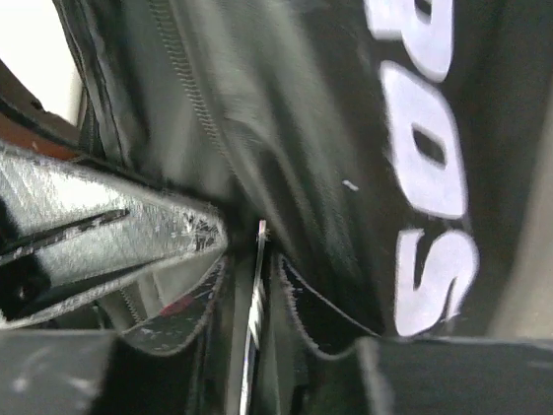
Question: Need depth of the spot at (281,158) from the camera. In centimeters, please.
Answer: Depth: 12.8 cm.

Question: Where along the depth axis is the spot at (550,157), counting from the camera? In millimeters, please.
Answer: 186 mm from the camera.

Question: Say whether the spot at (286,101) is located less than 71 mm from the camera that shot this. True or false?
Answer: false

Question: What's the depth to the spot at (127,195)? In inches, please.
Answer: Looks like 4.8 in.

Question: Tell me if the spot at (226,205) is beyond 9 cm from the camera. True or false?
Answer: true

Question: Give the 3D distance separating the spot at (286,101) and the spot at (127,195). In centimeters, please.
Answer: I get 5.9 cm.

